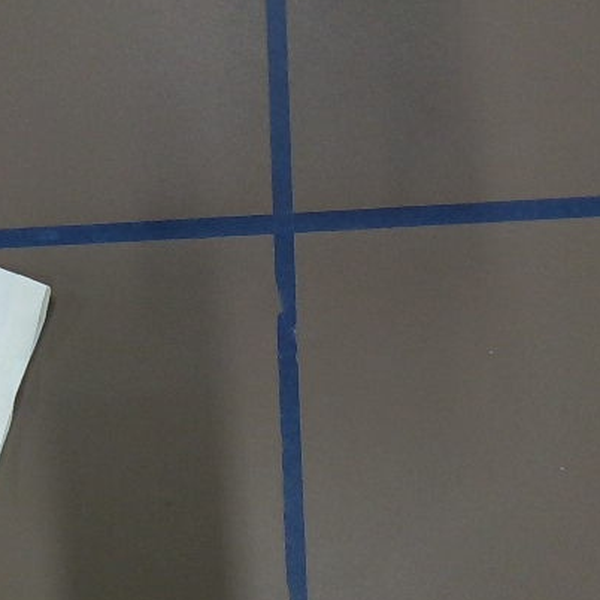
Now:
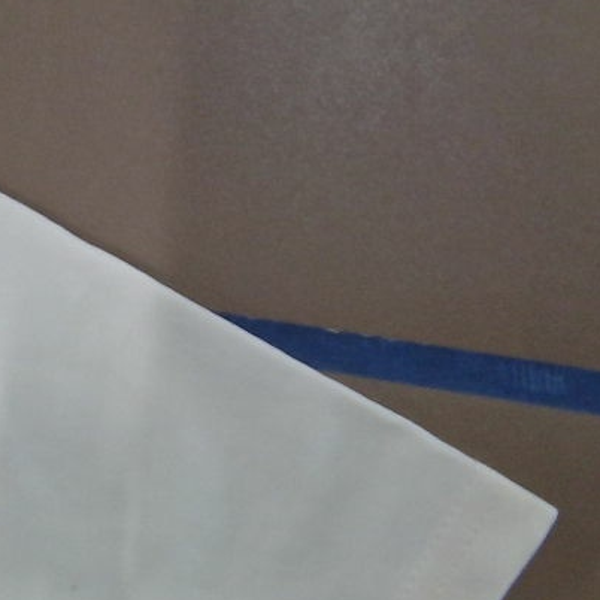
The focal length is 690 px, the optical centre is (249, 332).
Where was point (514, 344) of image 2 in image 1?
[36, 221]
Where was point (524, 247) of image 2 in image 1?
[33, 177]
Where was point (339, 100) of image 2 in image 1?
out of view
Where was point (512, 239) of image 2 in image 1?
[27, 174]
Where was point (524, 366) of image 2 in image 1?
[42, 230]
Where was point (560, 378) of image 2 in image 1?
[59, 232]
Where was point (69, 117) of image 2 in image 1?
out of view
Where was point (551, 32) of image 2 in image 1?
[28, 76]
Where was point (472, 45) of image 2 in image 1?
out of view
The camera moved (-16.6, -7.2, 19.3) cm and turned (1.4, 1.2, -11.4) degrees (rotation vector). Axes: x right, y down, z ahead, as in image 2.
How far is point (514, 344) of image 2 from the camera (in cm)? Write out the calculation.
In image 1: (36, 221)
Lens distortion: small
Corrected for the turn = (36, 221) rotated by (-1.4, -1.2, 11.4) degrees = (46, 196)
Parallax in x = 46 - 514 = -468 px
Pixels from centre = 46 - 249 = -203 px
Depth = (focal length * move right - pixels from centre * move ahead) / parallax = (690 * (-16.6) - (-203) * 19.3) / (-468) = (-11454 - (-3917.9)) / (-468) = -7536.1 / (-468) = 16.1 cm
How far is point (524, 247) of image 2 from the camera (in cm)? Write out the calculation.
In image 1: (33, 177)
Lens distortion: small
Corrected for the turn = (33, 177) rotated by (-1.4, -1.2, 11.4) degrees = (52, 153)
Parallax in x = 52 - 524 = -472 px
Pixels from centre = 52 - 249 = -197 px
Depth = (focal length * move right - pixels from centre * move ahead) / parallax = (690 * (-16.6) - (-197) * 19.3) / (-472) = (-11454 - (-3802.1)) / (-472) = -7651.9 / (-472) = 16.2 cm
